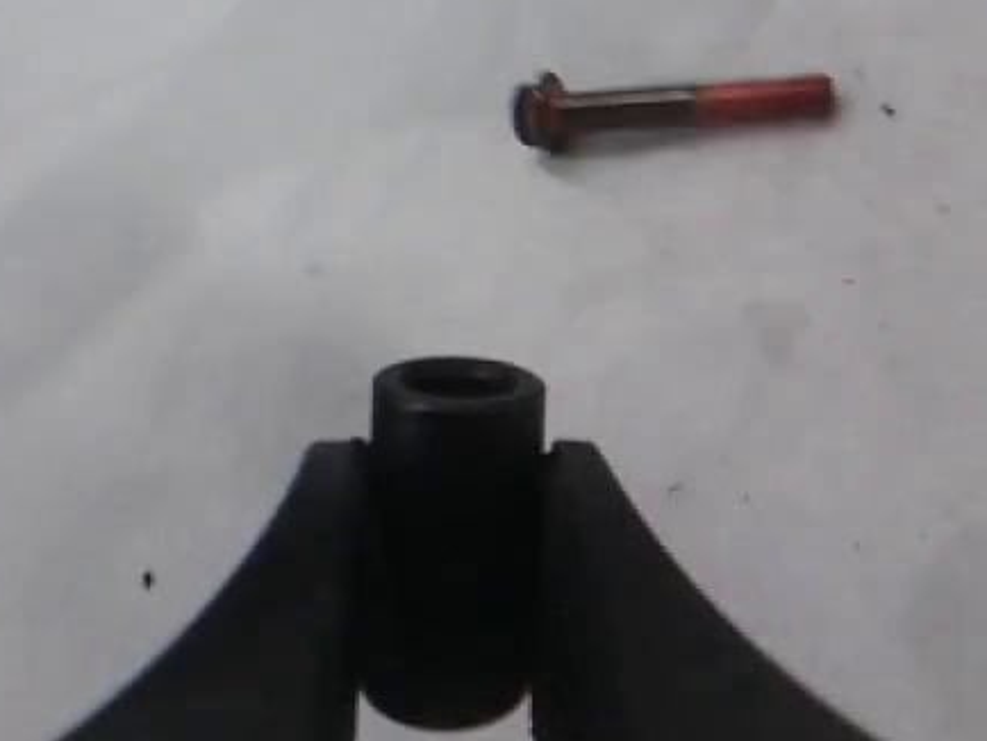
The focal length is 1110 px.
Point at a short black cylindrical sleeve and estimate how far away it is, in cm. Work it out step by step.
Location: (453, 580)
Opposite edges: (447, 729), (457, 358)
Size in the image = sqrt((457 - 447)**2 + (729 - 358)**2) = 371 px
Physical size ~ 3.6 cm
Distance = focal length * physical size / size in the image = 1110 * 3.6 / 371 = 10.8 cm
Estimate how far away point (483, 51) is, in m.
0.291
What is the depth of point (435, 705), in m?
0.105
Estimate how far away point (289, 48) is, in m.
0.324
